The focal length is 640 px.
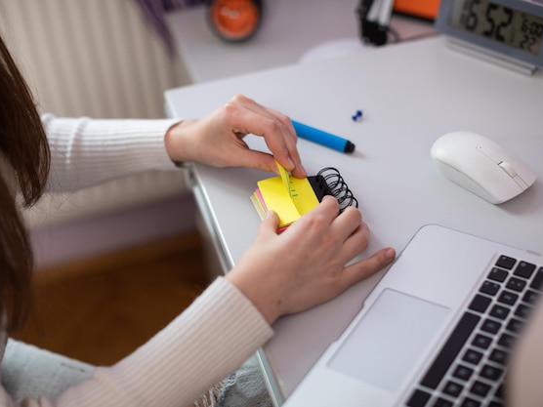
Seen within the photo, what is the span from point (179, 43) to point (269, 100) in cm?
43

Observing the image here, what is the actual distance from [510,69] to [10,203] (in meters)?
0.70

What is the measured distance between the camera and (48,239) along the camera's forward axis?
5.26 feet

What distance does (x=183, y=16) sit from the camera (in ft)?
4.36

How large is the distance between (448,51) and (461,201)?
0.35 meters

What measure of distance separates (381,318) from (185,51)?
2.57 feet

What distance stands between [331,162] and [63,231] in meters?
1.09

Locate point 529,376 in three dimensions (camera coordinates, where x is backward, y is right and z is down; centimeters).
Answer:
(-39, 16, 10)

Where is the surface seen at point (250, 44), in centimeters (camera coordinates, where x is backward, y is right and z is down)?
(-123, -4, -30)

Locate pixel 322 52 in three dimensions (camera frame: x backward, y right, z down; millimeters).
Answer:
(-1158, 93, -273)

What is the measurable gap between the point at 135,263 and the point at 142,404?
120 cm

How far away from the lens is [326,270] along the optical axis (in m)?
0.64

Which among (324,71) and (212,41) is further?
(212,41)

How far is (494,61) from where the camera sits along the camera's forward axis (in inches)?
36.9

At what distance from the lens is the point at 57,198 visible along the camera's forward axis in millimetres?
1141

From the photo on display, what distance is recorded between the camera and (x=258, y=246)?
0.65 m

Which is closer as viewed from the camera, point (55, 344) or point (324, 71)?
point (324, 71)

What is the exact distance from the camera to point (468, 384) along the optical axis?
20.8 inches

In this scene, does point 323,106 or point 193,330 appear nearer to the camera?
point 193,330

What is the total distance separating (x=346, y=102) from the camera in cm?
89

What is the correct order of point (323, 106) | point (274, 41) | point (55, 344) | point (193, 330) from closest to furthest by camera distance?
1. point (193, 330)
2. point (323, 106)
3. point (274, 41)
4. point (55, 344)

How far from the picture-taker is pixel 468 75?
0.92 m

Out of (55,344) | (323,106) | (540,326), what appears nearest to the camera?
(540,326)
